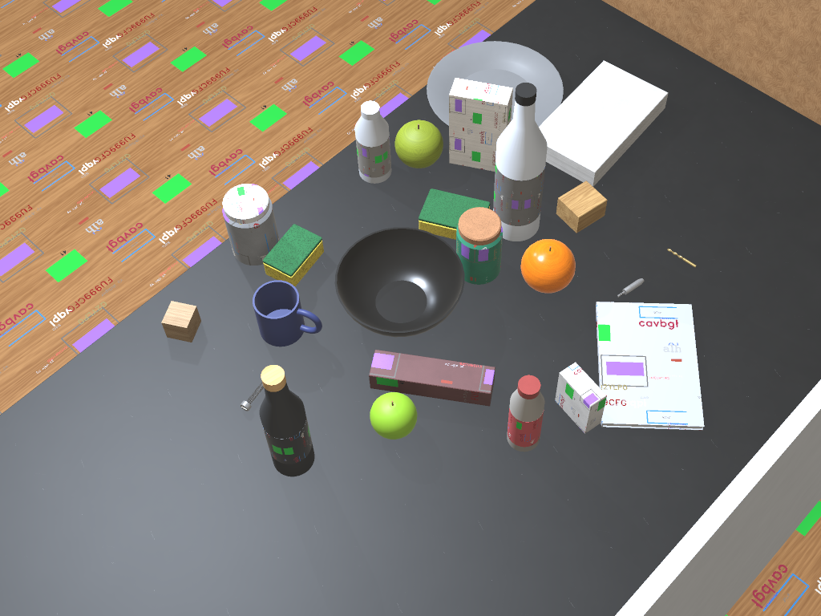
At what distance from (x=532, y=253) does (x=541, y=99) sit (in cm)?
38.9

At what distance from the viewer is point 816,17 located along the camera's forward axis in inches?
71.03

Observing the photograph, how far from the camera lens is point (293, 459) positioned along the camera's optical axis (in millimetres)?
1555

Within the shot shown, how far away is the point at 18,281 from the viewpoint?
2.708m

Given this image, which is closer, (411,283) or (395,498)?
(395,498)

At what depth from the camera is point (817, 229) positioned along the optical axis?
71.45 inches

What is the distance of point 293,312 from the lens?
1667 mm

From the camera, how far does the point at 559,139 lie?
6.193ft

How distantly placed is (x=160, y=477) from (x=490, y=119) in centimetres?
75.3

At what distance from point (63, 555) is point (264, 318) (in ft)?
1.411

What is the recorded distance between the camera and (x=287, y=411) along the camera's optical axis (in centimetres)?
146.7

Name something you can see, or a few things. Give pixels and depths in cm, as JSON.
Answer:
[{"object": "bolt", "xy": [251, 399], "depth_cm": 165.8}, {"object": "box", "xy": [432, 378], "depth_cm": 163.7}]

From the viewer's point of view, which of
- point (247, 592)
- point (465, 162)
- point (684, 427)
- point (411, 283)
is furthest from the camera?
point (465, 162)

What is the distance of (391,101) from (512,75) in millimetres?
1017

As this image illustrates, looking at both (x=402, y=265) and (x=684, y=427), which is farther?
(x=402, y=265)

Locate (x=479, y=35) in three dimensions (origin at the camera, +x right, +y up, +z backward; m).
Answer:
(0.191, 0.757, -3.136)

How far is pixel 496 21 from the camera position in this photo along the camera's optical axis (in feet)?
10.390

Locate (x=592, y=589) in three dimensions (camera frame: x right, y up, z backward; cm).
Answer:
(24.1, -37.3, -149.2)
